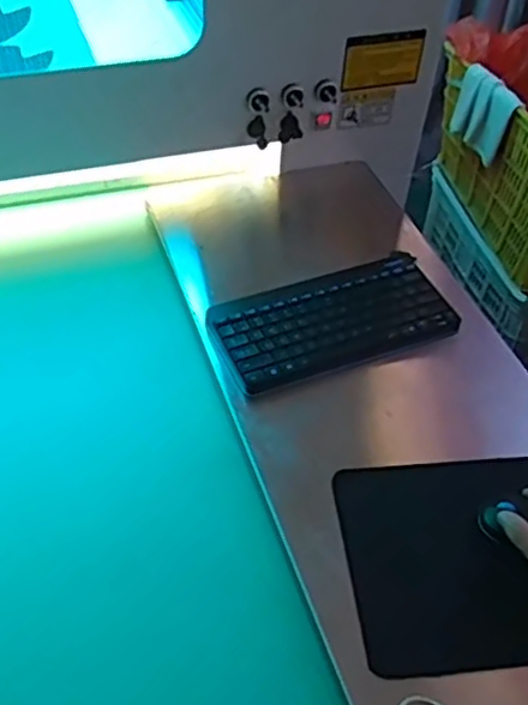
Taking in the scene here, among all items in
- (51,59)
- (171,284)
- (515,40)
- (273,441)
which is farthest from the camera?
(515,40)

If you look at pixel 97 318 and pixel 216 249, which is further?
pixel 216 249

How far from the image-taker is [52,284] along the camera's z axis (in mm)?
1021

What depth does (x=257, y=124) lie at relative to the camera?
1.05 metres

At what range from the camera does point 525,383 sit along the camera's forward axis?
864 millimetres

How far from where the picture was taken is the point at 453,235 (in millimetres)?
2022

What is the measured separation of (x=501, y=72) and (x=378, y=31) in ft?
3.01

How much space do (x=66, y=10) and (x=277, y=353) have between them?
3.512 ft

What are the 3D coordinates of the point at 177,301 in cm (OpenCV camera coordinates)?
(-11.1, -6.5, 95.3)

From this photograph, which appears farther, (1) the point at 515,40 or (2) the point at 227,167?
(1) the point at 515,40

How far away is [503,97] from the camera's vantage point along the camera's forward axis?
5.467ft

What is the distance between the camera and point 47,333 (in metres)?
1.02

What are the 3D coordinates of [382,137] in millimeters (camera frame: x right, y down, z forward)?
(177, -323, 1127)

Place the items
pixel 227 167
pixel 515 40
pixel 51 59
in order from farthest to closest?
pixel 515 40
pixel 51 59
pixel 227 167

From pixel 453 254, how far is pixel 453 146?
28.5 cm

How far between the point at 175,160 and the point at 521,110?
0.92 m

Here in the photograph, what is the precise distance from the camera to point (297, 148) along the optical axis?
1.09 m

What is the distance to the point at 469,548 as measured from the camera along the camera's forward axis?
2.364 feet

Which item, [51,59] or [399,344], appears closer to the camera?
[399,344]

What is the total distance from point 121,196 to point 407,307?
0.45 m

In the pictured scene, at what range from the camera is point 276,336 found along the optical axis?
0.86 metres

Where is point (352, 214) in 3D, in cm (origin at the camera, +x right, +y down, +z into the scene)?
(14.0, -21.9, 118.8)

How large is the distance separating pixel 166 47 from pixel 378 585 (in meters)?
1.10
